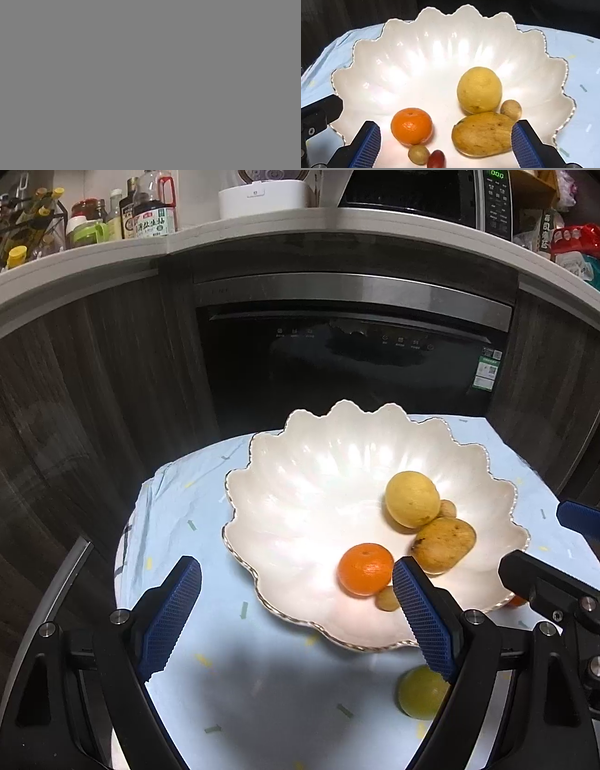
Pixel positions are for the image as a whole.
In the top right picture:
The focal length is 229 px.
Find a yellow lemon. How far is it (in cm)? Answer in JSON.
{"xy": [479, 90], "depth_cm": 24.5}
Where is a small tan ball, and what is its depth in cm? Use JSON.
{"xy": [510, 109], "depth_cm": 25.2}
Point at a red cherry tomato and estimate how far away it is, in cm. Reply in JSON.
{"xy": [436, 163], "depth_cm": 21.9}
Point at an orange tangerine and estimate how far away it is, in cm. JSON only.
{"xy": [411, 126], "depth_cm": 23.1}
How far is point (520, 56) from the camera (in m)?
0.307
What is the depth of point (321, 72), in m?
0.357
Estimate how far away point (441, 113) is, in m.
0.287
